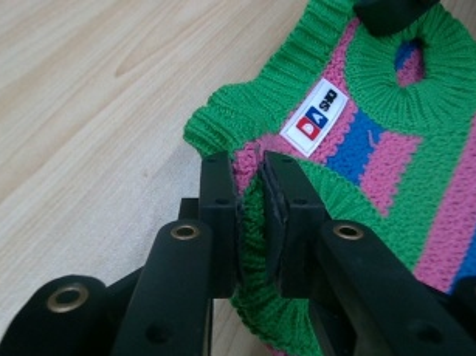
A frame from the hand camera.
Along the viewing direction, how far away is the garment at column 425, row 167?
Its depth is about 12.7 cm.
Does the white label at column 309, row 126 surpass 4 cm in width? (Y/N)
N
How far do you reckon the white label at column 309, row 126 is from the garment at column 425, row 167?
4.6 cm or so.
